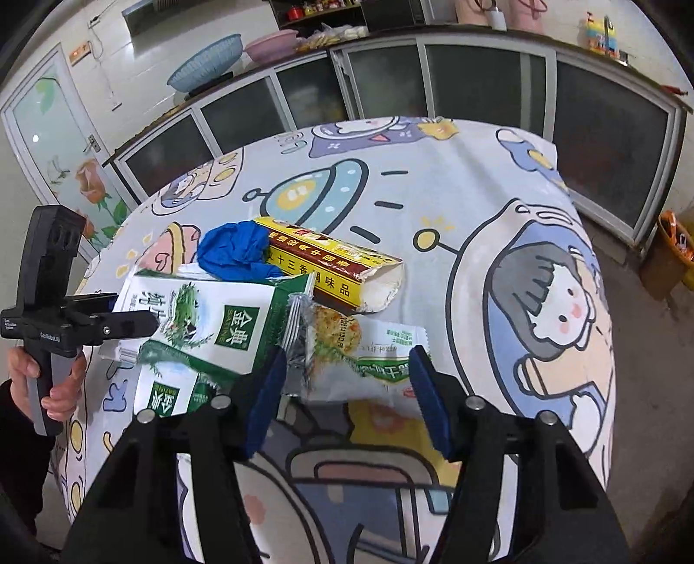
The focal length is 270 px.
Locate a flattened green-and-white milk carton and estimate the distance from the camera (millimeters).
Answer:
(204, 321), 146 millimeters

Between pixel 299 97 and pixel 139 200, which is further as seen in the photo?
pixel 299 97

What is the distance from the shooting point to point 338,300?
0.531 ft

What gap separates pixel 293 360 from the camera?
0.125 metres

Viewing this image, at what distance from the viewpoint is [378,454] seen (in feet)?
0.411

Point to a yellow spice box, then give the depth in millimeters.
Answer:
(334, 269), 158 millimeters

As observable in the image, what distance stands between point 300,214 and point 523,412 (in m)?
0.267

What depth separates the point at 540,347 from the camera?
134 millimetres

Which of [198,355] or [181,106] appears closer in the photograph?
[198,355]

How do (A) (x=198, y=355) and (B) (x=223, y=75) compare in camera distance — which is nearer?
(A) (x=198, y=355)

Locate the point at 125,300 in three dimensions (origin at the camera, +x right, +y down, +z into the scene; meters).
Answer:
(-0.175, 0.014, 0.156)

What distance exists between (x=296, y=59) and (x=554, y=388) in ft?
5.687

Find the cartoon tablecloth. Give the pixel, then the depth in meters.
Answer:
[477, 182], 0.243 meters

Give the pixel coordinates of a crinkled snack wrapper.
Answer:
(369, 360)

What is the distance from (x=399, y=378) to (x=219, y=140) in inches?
59.63

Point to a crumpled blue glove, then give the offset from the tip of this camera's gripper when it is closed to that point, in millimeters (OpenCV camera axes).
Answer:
(234, 256), offset (-75, -54, 36)

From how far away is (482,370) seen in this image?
0.138 metres

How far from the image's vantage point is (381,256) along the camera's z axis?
0.584 feet

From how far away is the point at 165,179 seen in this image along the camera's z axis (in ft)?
3.697

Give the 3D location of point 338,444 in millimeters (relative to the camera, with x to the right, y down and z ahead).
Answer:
(-5, 93, 135)

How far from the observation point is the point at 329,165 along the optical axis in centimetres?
33.6

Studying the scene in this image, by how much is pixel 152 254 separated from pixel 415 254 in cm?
36.7
